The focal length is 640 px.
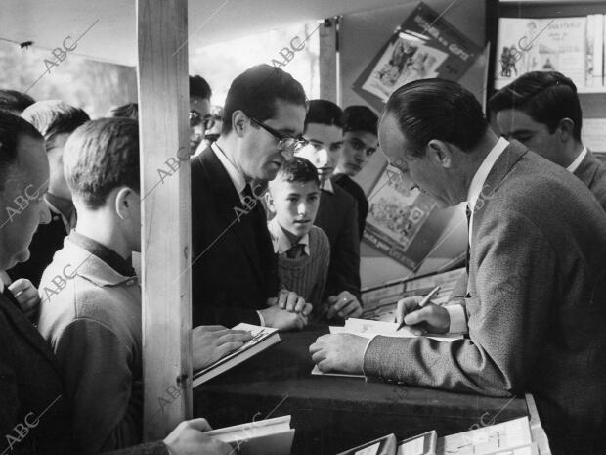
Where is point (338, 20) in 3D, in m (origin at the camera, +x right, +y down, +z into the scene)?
(0.23, -1.33, 4.14)

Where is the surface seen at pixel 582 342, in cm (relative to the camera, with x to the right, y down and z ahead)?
(61, 25, 140)

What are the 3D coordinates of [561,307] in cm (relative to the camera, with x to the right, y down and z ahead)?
(56, 17, 138)

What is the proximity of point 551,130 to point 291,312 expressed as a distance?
1294 millimetres

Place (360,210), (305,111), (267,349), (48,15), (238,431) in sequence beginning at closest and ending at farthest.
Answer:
(238,431) → (267,349) → (305,111) → (48,15) → (360,210)

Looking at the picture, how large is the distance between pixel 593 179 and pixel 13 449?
223 centimetres

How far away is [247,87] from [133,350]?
105 centimetres

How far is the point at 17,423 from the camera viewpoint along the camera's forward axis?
44.9 inches

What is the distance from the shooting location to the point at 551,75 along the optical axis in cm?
260

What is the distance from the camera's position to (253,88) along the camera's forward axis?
212 cm

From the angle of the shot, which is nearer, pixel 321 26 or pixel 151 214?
pixel 151 214

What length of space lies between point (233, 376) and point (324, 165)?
201cm

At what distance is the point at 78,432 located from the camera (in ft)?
4.25

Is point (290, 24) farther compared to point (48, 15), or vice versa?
point (290, 24)

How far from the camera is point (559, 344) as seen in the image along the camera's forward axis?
1.40m

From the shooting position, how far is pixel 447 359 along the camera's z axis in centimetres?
142

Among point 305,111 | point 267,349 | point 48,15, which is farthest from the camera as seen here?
point 48,15

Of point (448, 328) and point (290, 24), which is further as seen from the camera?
point (290, 24)

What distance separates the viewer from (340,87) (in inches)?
166

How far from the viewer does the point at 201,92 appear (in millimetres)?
3223

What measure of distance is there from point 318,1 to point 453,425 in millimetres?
2839

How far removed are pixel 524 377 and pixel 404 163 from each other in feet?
2.01

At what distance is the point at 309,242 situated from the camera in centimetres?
287
